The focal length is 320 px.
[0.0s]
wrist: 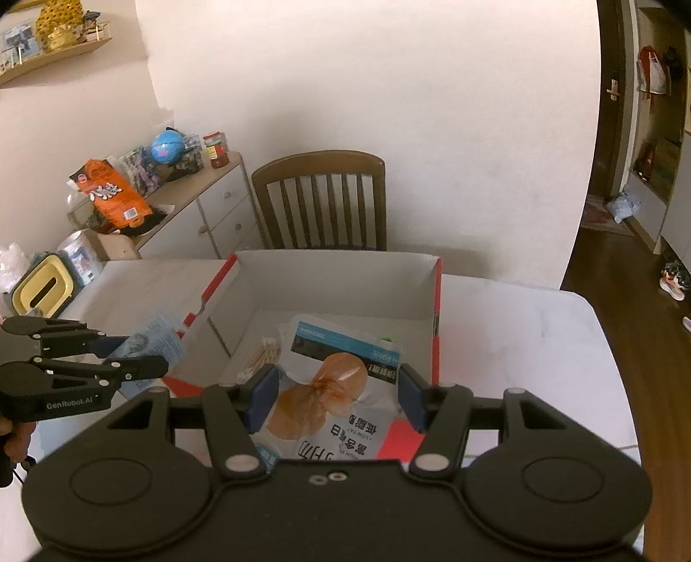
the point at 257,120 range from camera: 1019mm
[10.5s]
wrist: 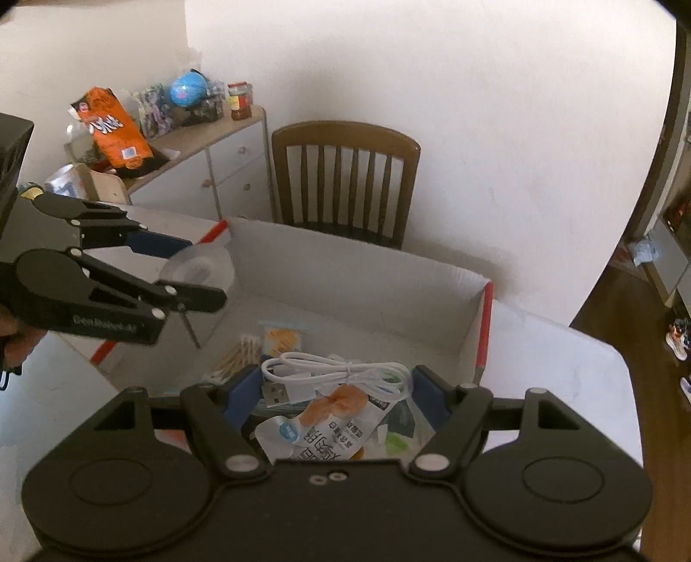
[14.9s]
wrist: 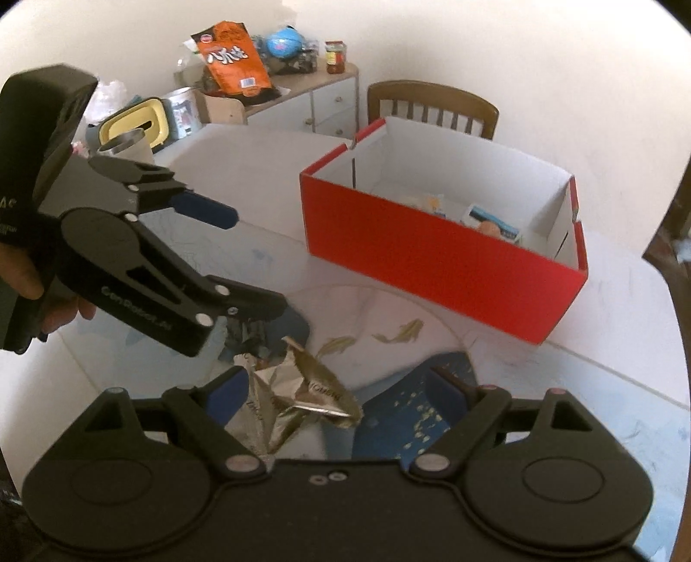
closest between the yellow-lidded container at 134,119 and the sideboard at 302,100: The yellow-lidded container
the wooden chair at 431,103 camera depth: 937mm
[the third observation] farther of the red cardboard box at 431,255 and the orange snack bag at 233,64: The orange snack bag
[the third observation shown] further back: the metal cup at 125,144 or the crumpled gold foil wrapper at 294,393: The metal cup
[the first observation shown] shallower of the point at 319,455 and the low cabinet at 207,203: The point at 319,455
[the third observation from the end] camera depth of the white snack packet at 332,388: 141mm
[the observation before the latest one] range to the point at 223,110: 1000mm
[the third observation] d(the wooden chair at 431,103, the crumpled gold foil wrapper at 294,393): 1083mm
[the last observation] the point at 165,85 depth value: 717mm
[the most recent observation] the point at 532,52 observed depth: 653mm
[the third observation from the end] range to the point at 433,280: 387mm
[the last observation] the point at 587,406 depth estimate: 239mm
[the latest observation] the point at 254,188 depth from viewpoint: 493mm
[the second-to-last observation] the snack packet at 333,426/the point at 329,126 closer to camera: The snack packet at 333,426
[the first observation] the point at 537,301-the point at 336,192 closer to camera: The point at 537,301
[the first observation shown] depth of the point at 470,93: 780mm
